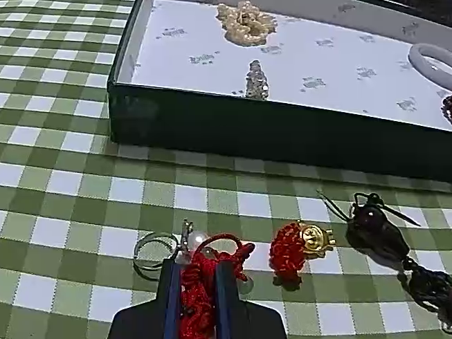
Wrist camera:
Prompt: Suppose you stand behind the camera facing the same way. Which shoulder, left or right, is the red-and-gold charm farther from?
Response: Left

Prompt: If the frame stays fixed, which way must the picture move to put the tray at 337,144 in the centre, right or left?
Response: Left

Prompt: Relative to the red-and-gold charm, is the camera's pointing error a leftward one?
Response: Yes

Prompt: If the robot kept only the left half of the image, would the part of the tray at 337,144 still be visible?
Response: No

